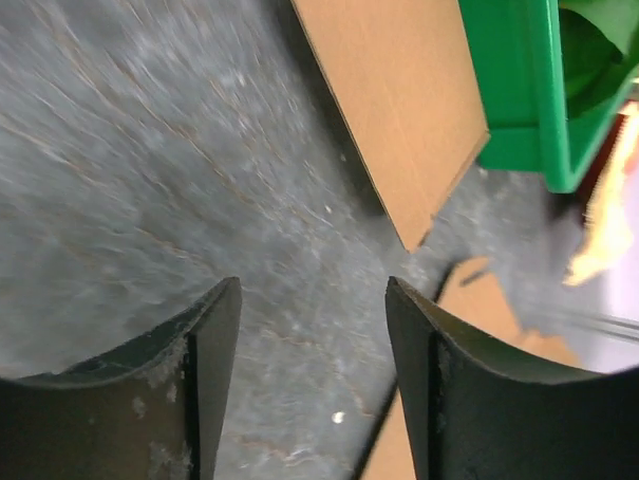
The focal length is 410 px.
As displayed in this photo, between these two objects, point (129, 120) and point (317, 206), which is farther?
point (317, 206)

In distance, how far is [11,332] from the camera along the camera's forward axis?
0.373ft

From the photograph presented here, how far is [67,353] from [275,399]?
0.092m

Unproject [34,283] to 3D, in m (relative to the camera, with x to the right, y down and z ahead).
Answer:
(-0.081, 0.012, 0.116)

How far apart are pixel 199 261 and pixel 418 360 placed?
0.087 m

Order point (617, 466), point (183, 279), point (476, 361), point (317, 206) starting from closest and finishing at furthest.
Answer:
point (617, 466) < point (476, 361) < point (183, 279) < point (317, 206)

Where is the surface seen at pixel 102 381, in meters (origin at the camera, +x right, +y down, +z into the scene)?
(-0.033, 0.022, 0.063)

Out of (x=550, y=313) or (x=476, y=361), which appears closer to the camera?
(x=476, y=361)

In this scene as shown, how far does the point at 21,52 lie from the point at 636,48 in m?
0.334

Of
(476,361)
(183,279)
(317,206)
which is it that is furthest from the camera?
(317,206)

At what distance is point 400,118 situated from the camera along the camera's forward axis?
18.2 centimetres

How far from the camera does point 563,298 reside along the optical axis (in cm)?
50.8

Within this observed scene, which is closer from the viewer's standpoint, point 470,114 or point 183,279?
point 183,279

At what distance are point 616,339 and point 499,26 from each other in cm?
73.1

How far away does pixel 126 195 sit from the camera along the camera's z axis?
0.430ft

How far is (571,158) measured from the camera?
10.84 inches

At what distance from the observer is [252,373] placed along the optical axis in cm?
17.6

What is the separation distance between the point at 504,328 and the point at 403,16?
0.278 meters

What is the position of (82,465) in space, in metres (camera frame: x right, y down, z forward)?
(-0.032, 0.030, 0.055)

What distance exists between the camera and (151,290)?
0.461ft

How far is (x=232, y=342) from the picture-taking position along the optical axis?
0.136 m

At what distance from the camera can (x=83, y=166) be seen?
0.398ft

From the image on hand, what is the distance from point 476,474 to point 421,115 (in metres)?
0.157
